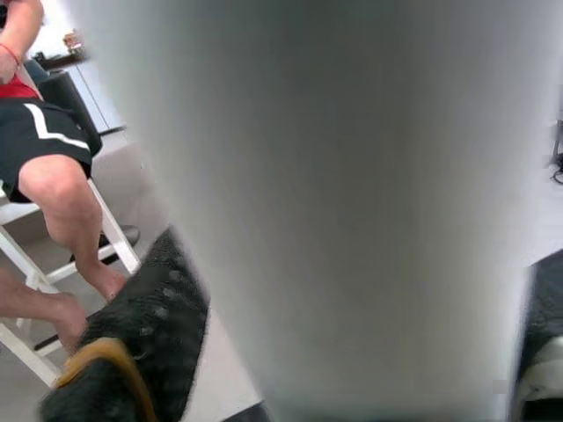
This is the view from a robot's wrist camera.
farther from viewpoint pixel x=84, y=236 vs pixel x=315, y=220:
pixel x=84, y=236
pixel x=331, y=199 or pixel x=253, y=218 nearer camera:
pixel x=331, y=199
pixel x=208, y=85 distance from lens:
62 millimetres
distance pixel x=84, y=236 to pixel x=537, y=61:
934 millimetres
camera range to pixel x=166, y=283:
74 millimetres
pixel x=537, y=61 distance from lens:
61 millimetres
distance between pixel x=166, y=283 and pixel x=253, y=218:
24 millimetres
